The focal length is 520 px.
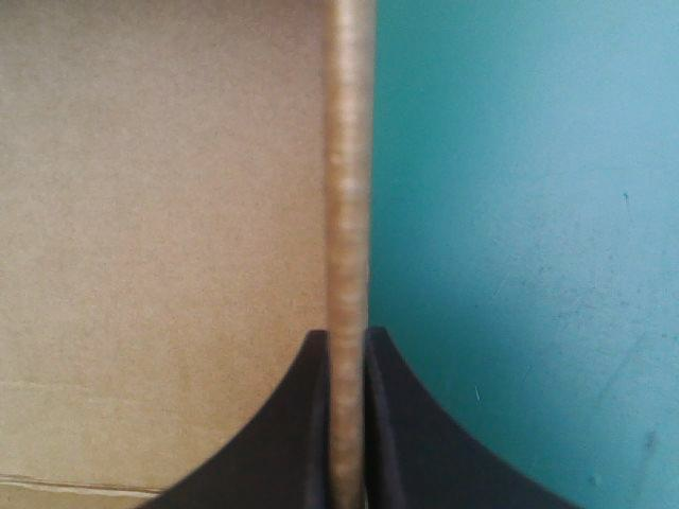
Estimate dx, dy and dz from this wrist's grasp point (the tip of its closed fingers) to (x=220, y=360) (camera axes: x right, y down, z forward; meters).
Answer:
(-0.040, 0.010, 0.048)

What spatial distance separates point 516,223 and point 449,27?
0.180 meters

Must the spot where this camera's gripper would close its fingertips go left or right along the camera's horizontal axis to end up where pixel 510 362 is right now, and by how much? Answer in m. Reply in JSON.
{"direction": "right", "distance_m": 0.107}

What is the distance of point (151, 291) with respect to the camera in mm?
172

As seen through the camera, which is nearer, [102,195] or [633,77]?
[102,195]

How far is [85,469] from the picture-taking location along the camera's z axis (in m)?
0.186

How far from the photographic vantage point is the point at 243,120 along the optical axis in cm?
16.1

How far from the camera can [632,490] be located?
0.942ft

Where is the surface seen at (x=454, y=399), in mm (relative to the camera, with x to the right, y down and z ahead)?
(75, 109, 338)

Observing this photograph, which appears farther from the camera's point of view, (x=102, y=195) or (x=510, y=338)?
(x=510, y=338)

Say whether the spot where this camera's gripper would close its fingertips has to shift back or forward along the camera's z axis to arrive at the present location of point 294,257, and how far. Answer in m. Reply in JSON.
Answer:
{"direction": "forward", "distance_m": 0.039}

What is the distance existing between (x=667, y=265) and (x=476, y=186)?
0.416 ft

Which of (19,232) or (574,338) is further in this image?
(574,338)

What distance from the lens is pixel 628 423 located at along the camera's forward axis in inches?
11.73

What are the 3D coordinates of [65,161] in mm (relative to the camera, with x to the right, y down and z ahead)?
(-88, -22, 170)

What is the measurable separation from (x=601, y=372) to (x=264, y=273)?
24.1 cm

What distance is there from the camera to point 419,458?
70 mm

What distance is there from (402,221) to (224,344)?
0.796 feet

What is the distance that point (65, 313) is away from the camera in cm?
17.8

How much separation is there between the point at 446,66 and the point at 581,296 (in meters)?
0.206

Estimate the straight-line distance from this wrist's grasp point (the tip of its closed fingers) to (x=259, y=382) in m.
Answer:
0.057

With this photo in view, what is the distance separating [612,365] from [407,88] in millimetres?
251

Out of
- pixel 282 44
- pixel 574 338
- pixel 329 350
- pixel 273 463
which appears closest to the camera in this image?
pixel 273 463

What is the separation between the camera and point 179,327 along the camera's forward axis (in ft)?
0.563

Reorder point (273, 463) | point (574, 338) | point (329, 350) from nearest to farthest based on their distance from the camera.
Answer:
point (273, 463), point (329, 350), point (574, 338)

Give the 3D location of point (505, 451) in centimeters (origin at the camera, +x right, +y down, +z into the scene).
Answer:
(10.1, 13.3, 31.8)

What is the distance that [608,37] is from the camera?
1.231 ft
